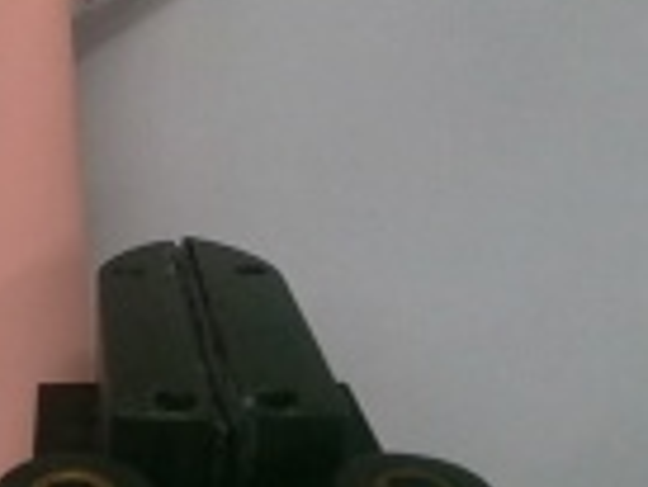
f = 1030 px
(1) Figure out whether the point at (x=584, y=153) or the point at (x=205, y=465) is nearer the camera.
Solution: point at (x=205, y=465)
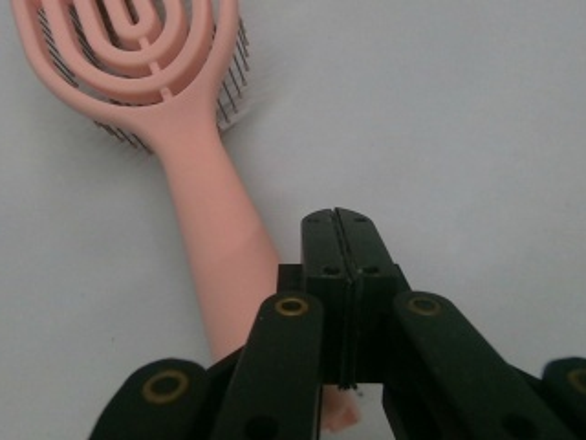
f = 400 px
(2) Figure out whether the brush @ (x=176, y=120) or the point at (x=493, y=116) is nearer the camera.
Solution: brush @ (x=176, y=120)
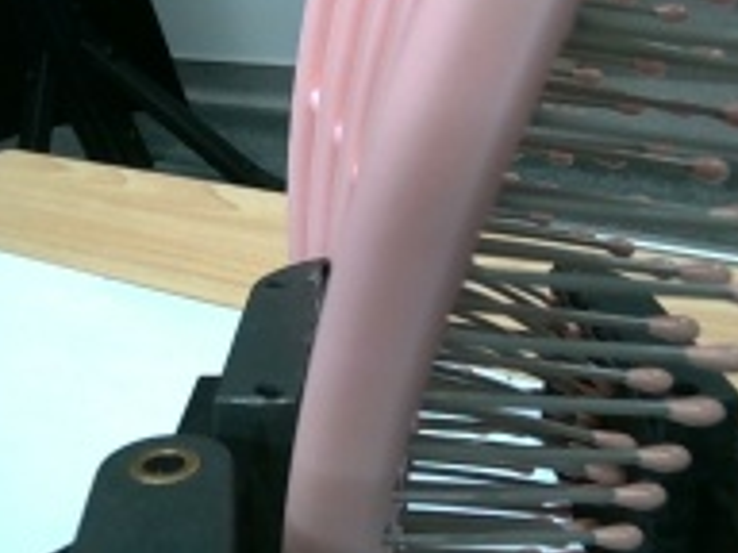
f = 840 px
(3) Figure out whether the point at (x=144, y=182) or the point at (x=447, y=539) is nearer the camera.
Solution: point at (x=447, y=539)
